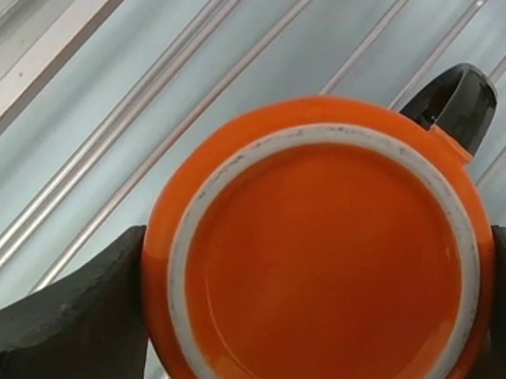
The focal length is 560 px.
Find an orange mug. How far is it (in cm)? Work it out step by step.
Position in the image: (319, 246)
Opposite edges: (143, 259), (493, 259)
Size in pixels = 493 - 143 = 350 px
Actual size ≈ 7.7 cm
Distance = focal length · actual size / size in pixels = 560 · 7.7 / 350 = 12.3 cm
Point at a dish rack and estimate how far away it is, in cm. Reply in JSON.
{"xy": [32, 131], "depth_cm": 23.1}
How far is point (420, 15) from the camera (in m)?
0.256
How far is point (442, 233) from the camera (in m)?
0.126
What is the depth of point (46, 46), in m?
0.152
